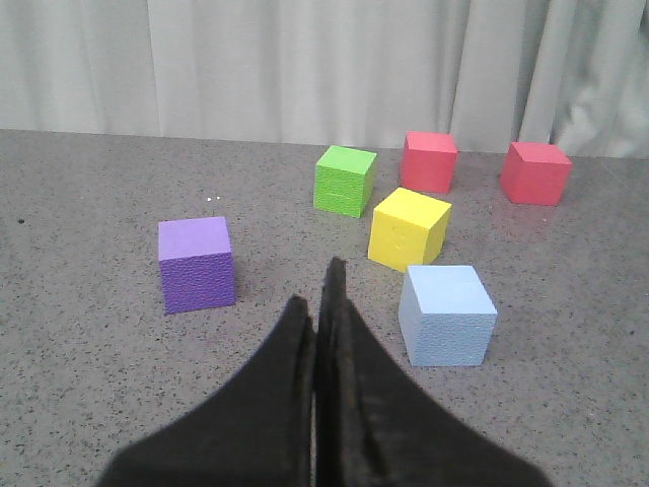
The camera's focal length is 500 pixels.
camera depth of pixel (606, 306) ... 48.3 cm
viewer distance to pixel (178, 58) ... 69.2 cm
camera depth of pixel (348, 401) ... 7.9 cm
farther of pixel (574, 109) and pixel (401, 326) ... Pixel (574, 109)
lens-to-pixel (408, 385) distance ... 8.3 cm
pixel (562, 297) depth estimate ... 49.1 cm
